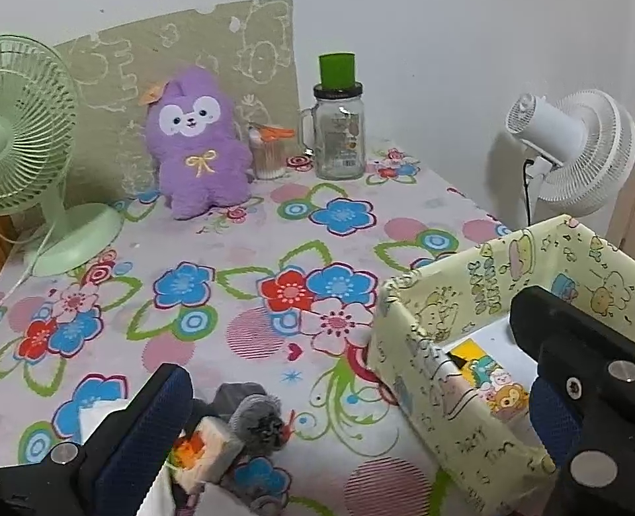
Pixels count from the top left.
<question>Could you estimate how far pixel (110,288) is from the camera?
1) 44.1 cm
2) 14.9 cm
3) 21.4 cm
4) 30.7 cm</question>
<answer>1)</answer>
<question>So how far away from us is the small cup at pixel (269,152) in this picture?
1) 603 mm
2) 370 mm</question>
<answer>1)</answer>
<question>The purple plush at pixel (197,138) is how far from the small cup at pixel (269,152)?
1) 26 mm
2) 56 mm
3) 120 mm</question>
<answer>3)</answer>
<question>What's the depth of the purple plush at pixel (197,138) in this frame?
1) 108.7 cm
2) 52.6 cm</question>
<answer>2)</answer>
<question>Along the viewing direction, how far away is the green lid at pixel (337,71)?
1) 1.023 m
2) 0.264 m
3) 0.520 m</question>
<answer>3)</answer>
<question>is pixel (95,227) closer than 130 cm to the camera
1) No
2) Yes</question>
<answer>2)</answer>
